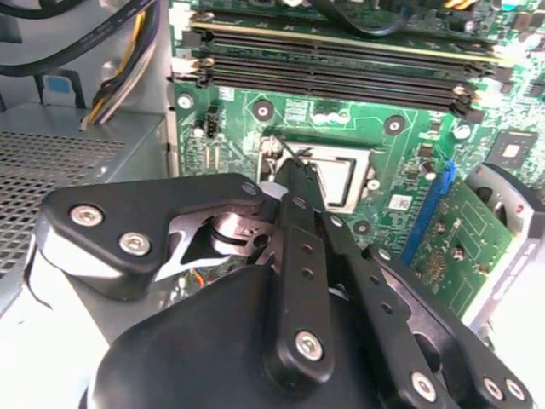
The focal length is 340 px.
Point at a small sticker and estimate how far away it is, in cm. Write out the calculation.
Location: (400, 202)
Endpoints: (390, 201), (411, 204)
Apparent size = √((411 − 390)² + (204 − 201)²) = 21 px
Physical size ≈ 1.4 cm
Distance = focal length × physical size / apparent size = 340 × 1.4 / 21 = 22.7 cm
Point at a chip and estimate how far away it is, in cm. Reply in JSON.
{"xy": [509, 151], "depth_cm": 19.5}
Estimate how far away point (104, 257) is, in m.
0.066
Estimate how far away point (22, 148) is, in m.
0.157
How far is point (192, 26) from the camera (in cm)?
14.9
